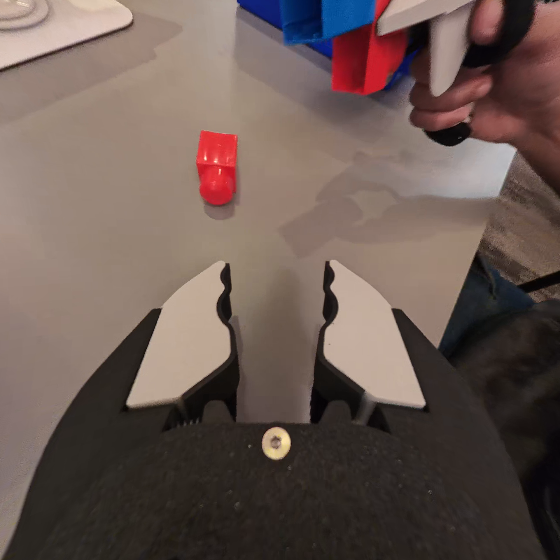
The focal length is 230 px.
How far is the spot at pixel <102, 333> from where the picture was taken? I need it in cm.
16.0 centimetres.

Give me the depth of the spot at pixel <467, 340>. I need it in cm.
32.5 centimetres.

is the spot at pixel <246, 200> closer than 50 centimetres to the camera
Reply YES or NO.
YES.

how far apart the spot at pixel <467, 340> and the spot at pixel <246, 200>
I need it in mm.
347 millimetres.

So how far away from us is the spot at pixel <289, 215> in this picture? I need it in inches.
8.7 inches.

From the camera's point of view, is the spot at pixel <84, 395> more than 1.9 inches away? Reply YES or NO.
YES.

